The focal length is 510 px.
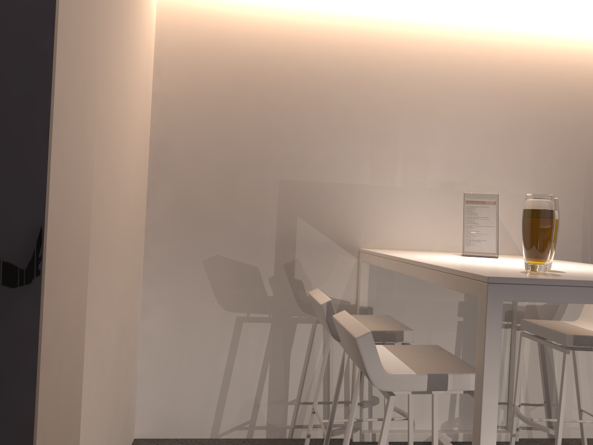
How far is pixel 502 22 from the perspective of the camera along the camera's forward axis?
10.0 ft

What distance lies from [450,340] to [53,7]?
2603mm

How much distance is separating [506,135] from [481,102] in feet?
0.80

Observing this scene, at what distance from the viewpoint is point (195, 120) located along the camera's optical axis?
2.83 meters

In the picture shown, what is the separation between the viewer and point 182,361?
9.29 feet

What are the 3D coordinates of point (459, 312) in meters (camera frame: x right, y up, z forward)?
(0.96, -0.53, 3.02)

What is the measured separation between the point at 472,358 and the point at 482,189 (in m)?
1.00

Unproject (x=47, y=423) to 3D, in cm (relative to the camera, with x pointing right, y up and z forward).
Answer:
(-68, -55, 141)

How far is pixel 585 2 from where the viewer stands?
311 cm

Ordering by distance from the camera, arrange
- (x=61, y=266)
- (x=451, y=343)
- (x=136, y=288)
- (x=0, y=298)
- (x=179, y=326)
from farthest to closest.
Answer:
(x=451, y=343)
(x=179, y=326)
(x=136, y=288)
(x=61, y=266)
(x=0, y=298)

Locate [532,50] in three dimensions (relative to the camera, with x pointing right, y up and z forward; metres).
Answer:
(1.41, 1.03, 3.07)

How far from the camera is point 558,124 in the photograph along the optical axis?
3094mm

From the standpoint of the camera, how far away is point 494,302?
146 cm

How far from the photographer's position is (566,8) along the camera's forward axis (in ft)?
10.2

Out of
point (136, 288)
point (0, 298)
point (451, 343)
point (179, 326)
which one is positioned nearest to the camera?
point (0, 298)

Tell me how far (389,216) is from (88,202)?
1.76 m

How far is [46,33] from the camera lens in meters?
1.31

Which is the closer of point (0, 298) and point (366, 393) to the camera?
point (0, 298)

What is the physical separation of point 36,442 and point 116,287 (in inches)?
35.4

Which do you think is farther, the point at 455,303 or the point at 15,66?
the point at 455,303

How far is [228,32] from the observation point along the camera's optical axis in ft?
9.37

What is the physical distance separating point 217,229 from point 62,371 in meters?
1.42
